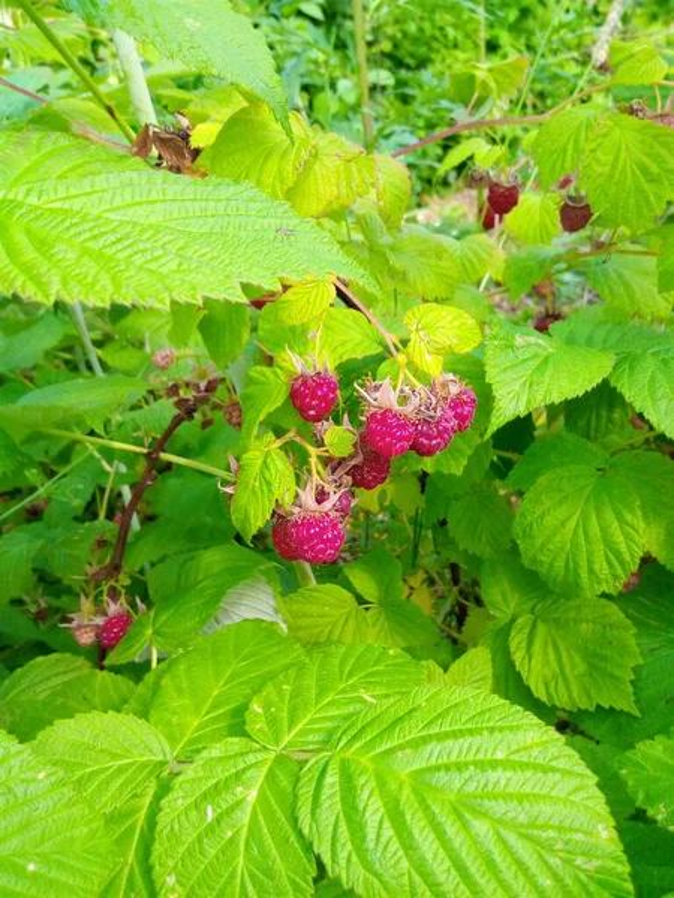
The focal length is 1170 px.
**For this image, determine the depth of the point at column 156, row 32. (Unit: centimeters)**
26.9 cm

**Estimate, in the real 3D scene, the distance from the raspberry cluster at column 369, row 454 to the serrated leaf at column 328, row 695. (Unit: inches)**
2.7 in

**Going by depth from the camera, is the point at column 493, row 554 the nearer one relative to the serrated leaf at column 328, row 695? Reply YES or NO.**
NO

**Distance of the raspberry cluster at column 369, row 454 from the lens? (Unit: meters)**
0.317 m

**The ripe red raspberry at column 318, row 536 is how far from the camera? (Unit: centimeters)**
30.8 cm

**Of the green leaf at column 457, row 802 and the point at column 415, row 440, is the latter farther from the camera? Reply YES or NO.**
YES

